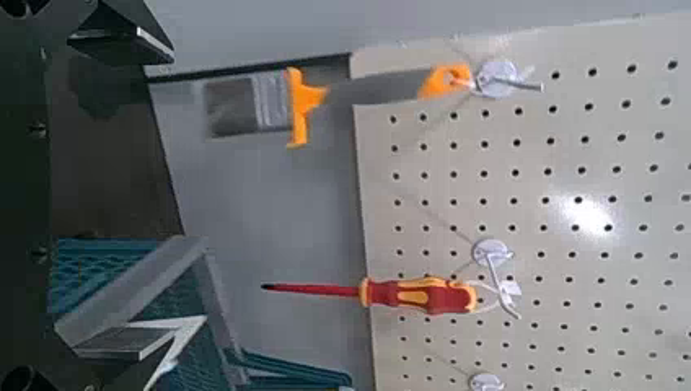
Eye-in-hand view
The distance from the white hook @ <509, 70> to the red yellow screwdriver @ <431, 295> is 0.21 m.
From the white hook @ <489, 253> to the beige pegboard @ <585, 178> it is 0.11 m.
